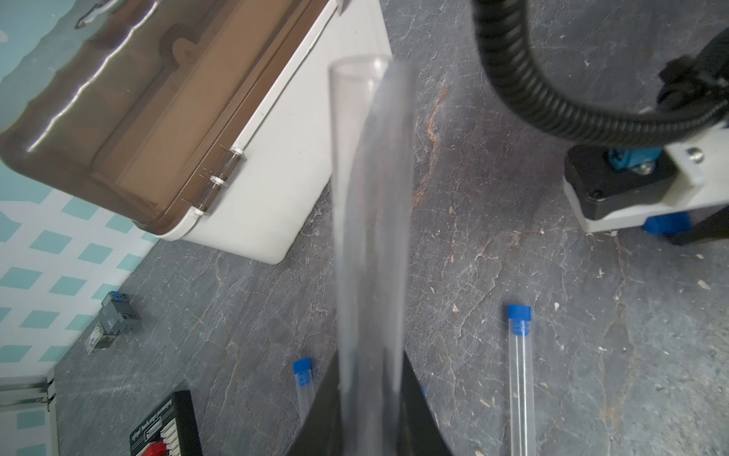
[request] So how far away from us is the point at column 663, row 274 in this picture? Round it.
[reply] Estimated at 18 cm.
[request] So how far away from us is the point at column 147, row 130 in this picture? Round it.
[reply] Estimated at 17 cm.
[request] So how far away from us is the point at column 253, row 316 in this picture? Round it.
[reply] Estimated at 30 cm.
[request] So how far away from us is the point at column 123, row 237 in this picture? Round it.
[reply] Estimated at 43 cm.
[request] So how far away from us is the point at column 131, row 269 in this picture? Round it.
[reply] Estimated at 46 cm.
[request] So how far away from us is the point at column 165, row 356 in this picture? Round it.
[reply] Estimated at 33 cm.
